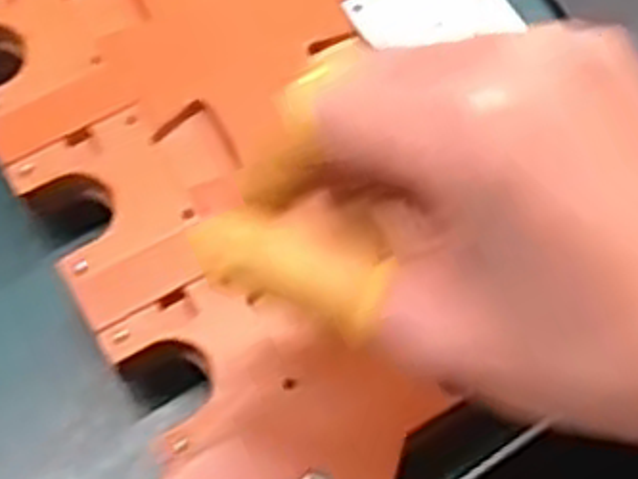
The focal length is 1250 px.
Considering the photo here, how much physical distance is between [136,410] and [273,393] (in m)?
0.058

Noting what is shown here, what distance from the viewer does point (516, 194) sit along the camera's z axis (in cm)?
24.5

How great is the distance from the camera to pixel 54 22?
0.400 meters

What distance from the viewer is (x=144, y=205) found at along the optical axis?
0.375m

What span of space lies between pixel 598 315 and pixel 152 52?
0.640ft

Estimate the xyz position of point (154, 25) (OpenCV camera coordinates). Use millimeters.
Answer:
(-52, -68, 400)

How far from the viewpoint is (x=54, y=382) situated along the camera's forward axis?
1.301ft

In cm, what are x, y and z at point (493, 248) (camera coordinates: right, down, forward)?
(3.5, 0.2, 25.2)

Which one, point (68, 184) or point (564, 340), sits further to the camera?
point (68, 184)

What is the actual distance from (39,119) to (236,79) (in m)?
0.061

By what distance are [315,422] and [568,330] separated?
114mm

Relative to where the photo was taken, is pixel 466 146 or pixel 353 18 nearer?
pixel 466 146

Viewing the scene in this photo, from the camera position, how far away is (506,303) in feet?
0.847

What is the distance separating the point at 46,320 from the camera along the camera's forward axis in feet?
1.322

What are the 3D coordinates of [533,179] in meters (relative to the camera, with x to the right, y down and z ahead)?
(0.042, -0.012, 0.243)

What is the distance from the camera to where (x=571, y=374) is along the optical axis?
263mm

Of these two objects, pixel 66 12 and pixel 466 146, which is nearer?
pixel 466 146

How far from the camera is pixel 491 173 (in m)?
0.245

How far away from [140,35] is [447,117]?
177 mm

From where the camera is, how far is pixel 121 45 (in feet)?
1.303
